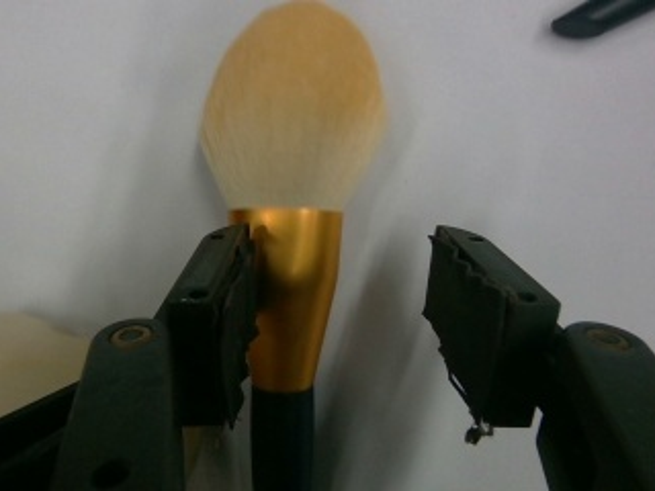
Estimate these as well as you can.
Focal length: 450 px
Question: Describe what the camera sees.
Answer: A fluffy makeup brush with a gold metal collar and a dark handle lies on a pale surface between two black gripper jaws. The tip of a dark object shows at the top right, and part of a beige object shows at the lower left.

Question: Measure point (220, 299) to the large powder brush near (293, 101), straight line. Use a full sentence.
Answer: From point (220, 299) to the large powder brush near (293, 101) it is 4.3 cm.

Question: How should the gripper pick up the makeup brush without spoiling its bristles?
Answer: Close the jaws gently around the metal collar or the handle, and keep them off the soft bristles.

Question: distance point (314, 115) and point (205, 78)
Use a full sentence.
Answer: Point (205, 78) lies at a distance from point (314, 115) of about 6.0 cm.

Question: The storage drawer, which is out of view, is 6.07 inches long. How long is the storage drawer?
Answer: The storage drawer is 6.07 inches long.

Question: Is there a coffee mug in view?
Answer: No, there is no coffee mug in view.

